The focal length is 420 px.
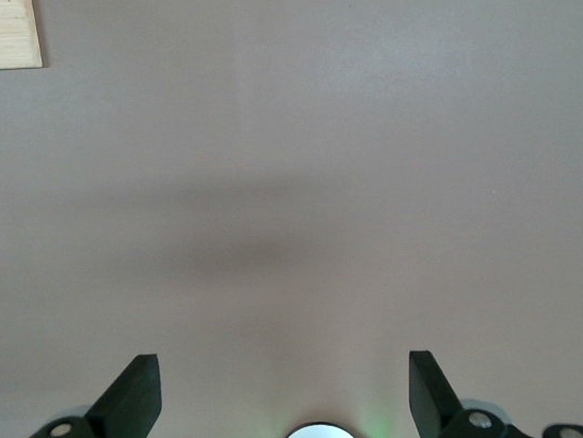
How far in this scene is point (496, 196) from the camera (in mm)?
612

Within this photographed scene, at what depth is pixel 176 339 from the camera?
71.3cm

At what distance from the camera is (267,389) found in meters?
0.725

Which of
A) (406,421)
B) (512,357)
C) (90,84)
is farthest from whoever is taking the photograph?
(406,421)

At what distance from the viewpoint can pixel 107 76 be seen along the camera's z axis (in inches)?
24.14

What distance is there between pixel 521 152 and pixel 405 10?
262 millimetres

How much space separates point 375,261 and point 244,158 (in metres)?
0.254

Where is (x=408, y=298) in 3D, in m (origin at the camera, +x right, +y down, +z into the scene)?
(0.185, 0.125, 0.664)

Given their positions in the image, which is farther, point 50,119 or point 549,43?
point 50,119

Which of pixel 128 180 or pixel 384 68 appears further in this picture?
pixel 128 180

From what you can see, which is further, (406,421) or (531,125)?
(406,421)

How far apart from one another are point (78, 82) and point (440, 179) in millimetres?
546

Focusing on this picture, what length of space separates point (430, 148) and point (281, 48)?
0.837 feet

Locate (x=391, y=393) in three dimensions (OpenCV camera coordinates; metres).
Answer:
(0.167, 0.293, 0.709)

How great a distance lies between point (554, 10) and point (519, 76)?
94 mm

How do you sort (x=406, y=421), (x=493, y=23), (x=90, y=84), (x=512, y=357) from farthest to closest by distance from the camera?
1. (x=406, y=421)
2. (x=512, y=357)
3. (x=90, y=84)
4. (x=493, y=23)

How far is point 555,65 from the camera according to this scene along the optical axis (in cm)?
56.0

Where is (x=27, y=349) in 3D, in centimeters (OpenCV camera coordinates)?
(-44.4, 22.0, 73.9)

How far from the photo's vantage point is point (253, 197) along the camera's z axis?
2.106ft

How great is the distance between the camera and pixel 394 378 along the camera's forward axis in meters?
0.701

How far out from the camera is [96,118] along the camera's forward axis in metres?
0.631

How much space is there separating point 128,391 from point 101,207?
593mm

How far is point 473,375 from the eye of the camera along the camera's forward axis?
0.689 metres
